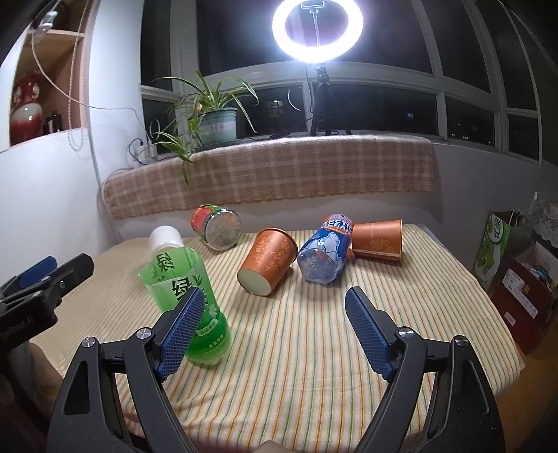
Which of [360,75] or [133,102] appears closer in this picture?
[133,102]

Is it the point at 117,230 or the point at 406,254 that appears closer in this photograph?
the point at 406,254

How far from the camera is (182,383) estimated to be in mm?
169

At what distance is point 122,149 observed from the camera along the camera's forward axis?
594 mm

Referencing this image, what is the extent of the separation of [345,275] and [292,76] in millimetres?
1112

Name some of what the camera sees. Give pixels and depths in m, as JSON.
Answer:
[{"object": "blue bottle", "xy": [328, 253], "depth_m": 0.275}]

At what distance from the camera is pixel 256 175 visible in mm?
462

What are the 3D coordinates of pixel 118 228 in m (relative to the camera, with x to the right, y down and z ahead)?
(-0.515, -0.009, 0.570)

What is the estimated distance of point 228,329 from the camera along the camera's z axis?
21.3 cm

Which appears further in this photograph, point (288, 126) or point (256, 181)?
point (288, 126)

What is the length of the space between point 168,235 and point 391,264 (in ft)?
1.294

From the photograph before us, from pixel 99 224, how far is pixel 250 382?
657 mm

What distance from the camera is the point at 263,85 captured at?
98.8 centimetres

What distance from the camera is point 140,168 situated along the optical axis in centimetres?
49.0

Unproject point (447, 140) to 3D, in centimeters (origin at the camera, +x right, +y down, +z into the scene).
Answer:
(112.0, -59.0, 95.7)

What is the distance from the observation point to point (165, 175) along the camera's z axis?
0.480 meters

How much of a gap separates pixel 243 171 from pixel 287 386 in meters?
0.416

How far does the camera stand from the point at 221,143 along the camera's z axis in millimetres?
541
